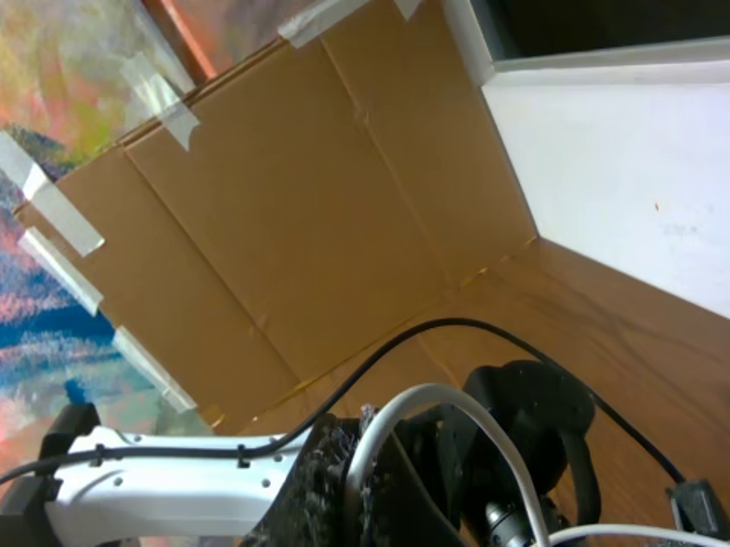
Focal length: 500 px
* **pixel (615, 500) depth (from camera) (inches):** 22.9
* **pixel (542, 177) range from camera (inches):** 36.6
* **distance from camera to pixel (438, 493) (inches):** 12.3
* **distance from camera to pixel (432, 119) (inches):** 36.4
